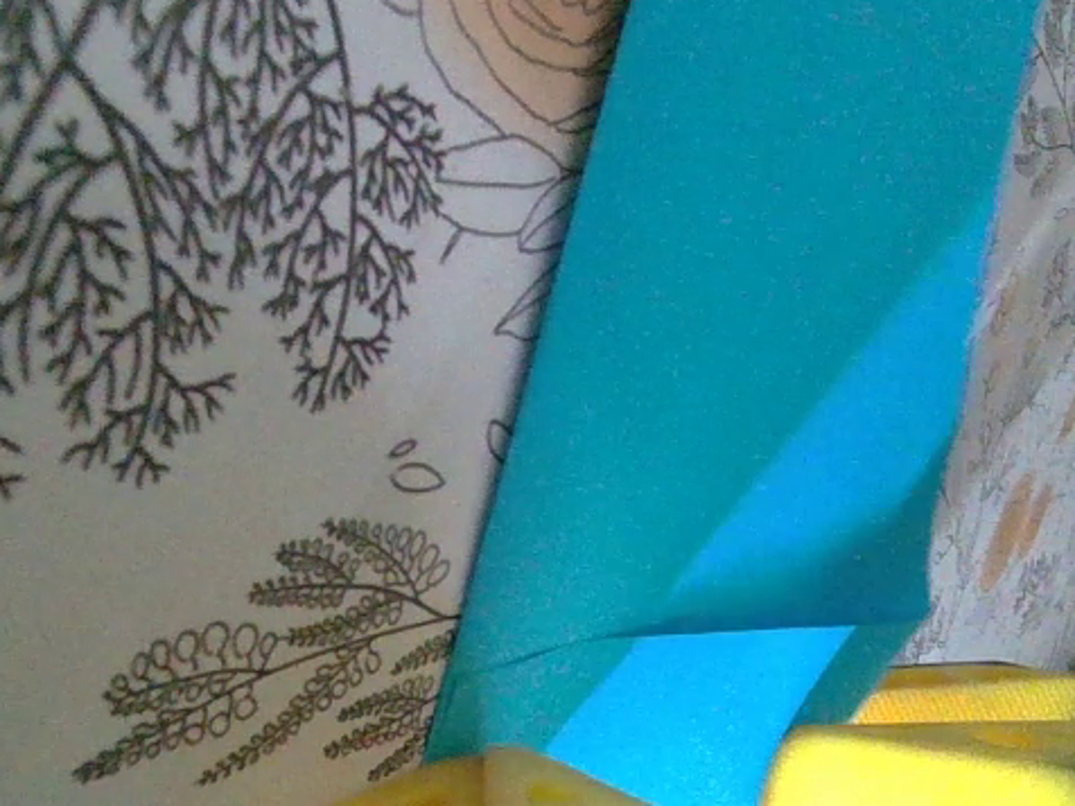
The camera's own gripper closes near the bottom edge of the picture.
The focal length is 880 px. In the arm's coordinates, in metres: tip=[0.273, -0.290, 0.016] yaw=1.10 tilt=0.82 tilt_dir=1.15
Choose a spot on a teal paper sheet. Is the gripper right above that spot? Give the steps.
Teal paper sheet: at (744, 391)
Spot straight below the gripper: (473, 787)
Error right in the picture ≈ 0.039 m
Error up in the picture ≈ 0.036 m
Picture right, in the arm's axes = (cos(yaw), sin(yaw)) = (cos(1.10), sin(1.10)) = (0.454, 0.891)
Picture up, in the arm's axes = (-sin(yaw), cos(yaw)) = (-0.891, 0.454)
Move = error right * picture right + error up * picture up = 0.039 * (0.454, 0.891) + 0.036 * (-0.891, 0.454) = (-0.014, 0.051) m
Goal = tip + move = (0.273, -0.290) + (-0.014, 0.051) = (0.259, -0.239) m
Distance to move = sqrt((-0.014)^2 + 0.051^2) = 0.053 m
Lined up (within 0.02 m)? 0.053 >= 0.02, so no
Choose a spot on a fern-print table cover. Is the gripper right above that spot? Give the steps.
Fern-print table cover: at (147, 240)
Spot straight below the gripper: (473, 787)
Error right in the picture ≈ -0.028 m
Error up in the picture ≈ 0.061 m
Picture right, in the arm's axes = (cos(yaw), sin(yaw)) = (cos(1.10), sin(1.10)) = (0.454, 0.891)
Picture up, in the arm's axes = (-sin(yaw), cos(yaw)) = (-0.891, 0.454)
Move = error right * picture right + error up * picture up = -0.028 * (0.454, 0.891) + 0.061 * (-0.891, 0.454) = (-0.067, 0.003) m
Goal = tip + move = (0.273, -0.290) + (-0.067, 0.003) = (0.206, -0.287) m
Distance to move = sqrt((-0.067)^2 + 0.003^2) = 0.067 m
Lined up (within 0.02 m)? 0.067 >= 0.02, so no
